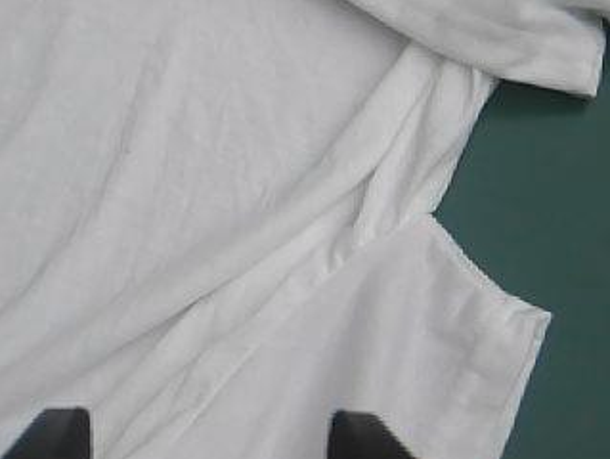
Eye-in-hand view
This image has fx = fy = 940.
Q1. At what distance from the camera does the T-shirt at 27,161 appear?
A1. 39.9 cm.

Q2. Check: the spot at pixel 404,165 nearer than 30 cm to camera? (Y/N)
A2. N.

Q3. How far are the T-shirt at 27,161 and the spot at pixel 375,352 from each other?
A3. 16.9 cm.

Q4. Report the depth value at the spot at pixel 268,280.
A4. 37.7 cm.

Q5. distance camera the spot at pixel 375,352
A5. 36.6 cm.

Q6. What distance is the spot at pixel 394,274 from the camera at?
A6. 37.7 cm.

Q7. Camera-to-spot at pixel 85,316 range?
A7. 37.3 cm.

